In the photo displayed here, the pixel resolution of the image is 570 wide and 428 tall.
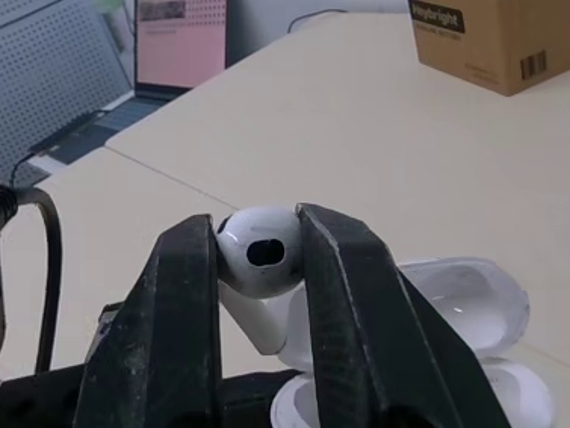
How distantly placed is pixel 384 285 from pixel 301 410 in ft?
0.166

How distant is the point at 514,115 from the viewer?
0.497 meters

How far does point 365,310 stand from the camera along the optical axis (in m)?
0.071

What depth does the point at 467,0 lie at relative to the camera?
0.518 m

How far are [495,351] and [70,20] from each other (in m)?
1.405

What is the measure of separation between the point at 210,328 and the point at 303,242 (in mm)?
33

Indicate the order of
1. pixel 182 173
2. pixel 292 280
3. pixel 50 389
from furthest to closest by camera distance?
pixel 182 173, pixel 50 389, pixel 292 280

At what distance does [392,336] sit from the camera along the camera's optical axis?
69 millimetres

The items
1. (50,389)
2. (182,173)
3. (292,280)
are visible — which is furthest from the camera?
(182,173)

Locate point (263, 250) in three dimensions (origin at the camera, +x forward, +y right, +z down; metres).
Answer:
(0.098, -0.004, 0.006)

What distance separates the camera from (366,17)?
79.6 centimetres

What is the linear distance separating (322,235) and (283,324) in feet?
0.078

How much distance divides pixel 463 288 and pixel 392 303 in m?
0.046

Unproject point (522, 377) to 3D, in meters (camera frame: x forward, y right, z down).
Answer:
(0.112, 0.041, 0.028)

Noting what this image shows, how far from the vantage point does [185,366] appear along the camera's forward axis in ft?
0.205

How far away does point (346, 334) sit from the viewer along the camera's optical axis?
7.1 cm

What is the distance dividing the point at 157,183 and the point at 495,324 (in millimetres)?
503

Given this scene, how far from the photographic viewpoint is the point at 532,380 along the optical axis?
111mm

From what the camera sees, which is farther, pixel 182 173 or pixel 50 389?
pixel 182 173

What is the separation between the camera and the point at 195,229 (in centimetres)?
8.8

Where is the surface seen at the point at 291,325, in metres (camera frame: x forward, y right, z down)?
(0.104, 0.001, 0.019)

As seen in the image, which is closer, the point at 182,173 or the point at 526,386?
the point at 526,386
